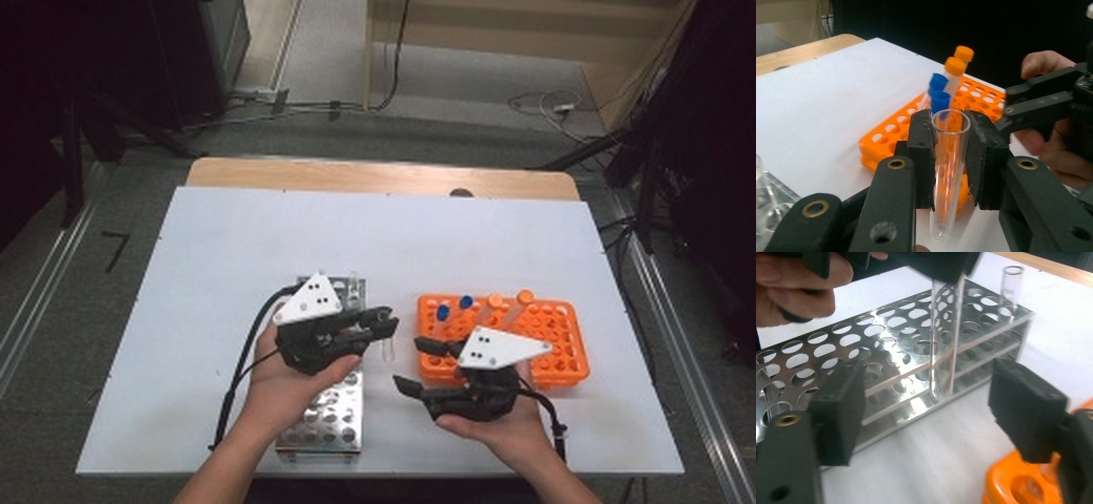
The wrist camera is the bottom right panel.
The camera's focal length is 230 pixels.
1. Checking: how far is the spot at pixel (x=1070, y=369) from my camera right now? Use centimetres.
26.2 cm
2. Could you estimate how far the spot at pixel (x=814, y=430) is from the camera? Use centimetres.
6.7 cm
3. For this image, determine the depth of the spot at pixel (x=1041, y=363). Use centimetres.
27.0 cm
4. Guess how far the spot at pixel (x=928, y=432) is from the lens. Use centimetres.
21.4 cm
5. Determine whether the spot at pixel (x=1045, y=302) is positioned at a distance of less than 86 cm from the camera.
yep
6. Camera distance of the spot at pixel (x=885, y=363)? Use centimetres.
17.6 cm
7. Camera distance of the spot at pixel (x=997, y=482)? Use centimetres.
13.5 cm
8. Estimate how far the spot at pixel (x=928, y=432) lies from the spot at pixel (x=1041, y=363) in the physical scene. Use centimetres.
15.8 cm
